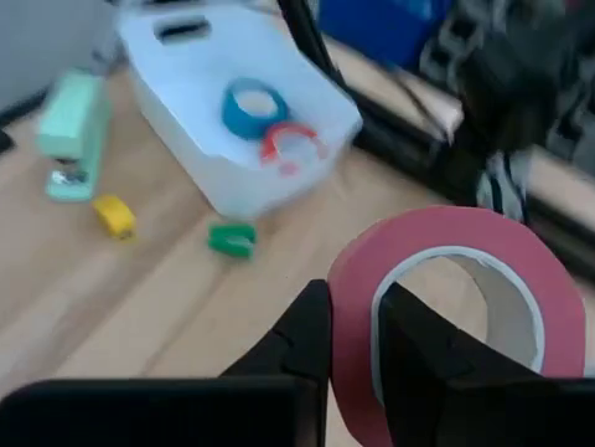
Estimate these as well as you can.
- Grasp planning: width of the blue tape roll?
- 6 centimetres.
